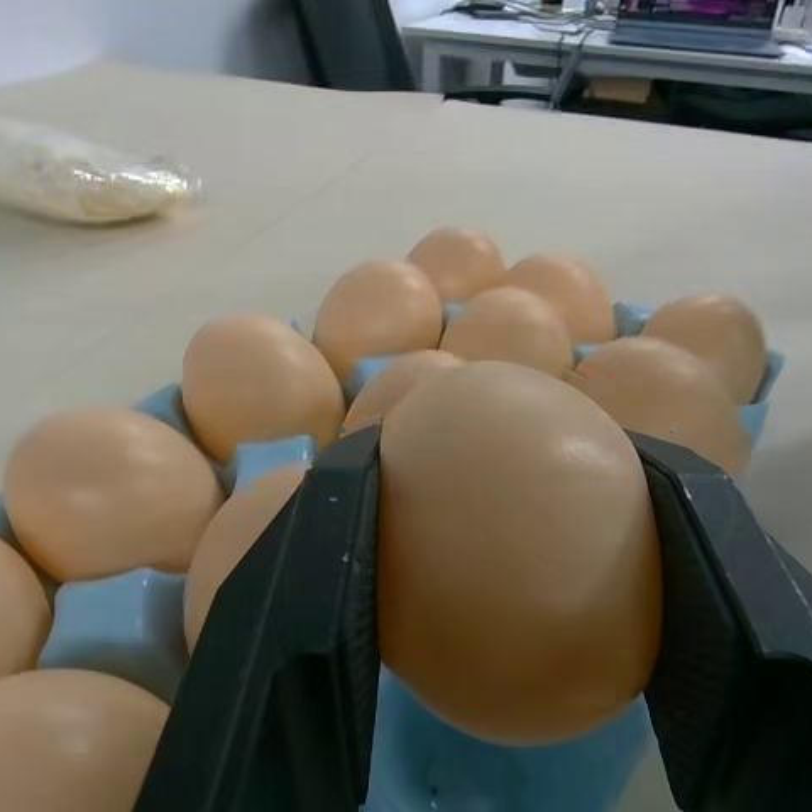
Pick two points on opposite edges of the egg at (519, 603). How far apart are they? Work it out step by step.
Physical span ≈ 4.9 cm
Edges: (519, 366), (519, 743)
Span in pixels = 743 - 366 = 377 px
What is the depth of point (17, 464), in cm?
14.0
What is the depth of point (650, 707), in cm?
8.1
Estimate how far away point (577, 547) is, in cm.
7.6
